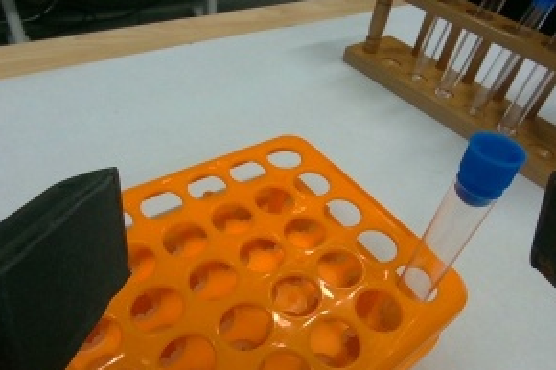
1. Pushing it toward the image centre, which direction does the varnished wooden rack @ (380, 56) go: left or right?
left
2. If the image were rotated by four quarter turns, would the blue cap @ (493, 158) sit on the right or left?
right
